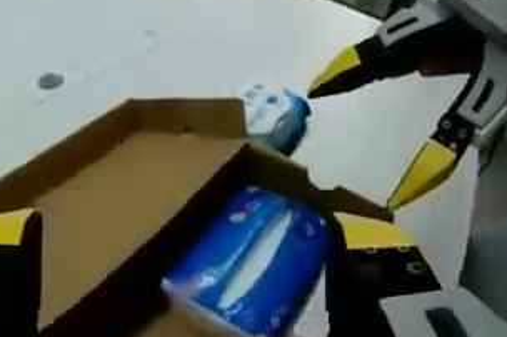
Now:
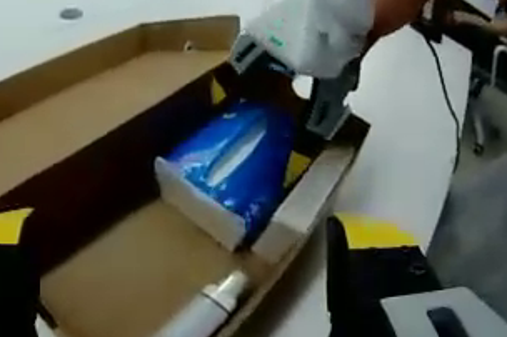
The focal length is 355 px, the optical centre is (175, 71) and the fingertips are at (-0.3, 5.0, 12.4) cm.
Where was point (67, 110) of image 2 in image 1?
[55, 226]
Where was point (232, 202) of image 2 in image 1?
[249, 320]
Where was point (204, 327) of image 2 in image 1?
out of view
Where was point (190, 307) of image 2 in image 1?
out of view
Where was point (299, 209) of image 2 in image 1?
[317, 321]
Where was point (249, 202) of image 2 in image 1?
[268, 316]
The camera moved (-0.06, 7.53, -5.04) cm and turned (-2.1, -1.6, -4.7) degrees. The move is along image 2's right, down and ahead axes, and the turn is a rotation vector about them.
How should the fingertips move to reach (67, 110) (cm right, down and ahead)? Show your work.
Same point in image 1: (55, 226)
Lens distortion: too large to triangulate
Depth ≈ 32.5 cm
Right of the camera ≈ -10.3 cm
Down from the camera ≈ 3.7 cm
From the fingertips = (right, down, depth) − fingertips = (-10.3, 3.7, 32.5) − (-0.3, 5.0, 12.4) = (-10.0, -1.3, 20.1) cm
If I closed now, would that point be between the fingertips? no
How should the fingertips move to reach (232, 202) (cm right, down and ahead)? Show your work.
Same point in image 1: (249, 320)
Lens distortion: too large to triangulate
Depth ≈ 25.7 cm
Right of the camera ≈ 4.4 cm
Down from the camera ≈ 10.1 cm
From the fingertips = (right, down, depth) − fingertips = (4.4, 10.1, 25.7) − (-0.3, 5.0, 12.4) = (4.7, 5.1, 13.3) cm
If I closed now, would that point be between the fingertips? no
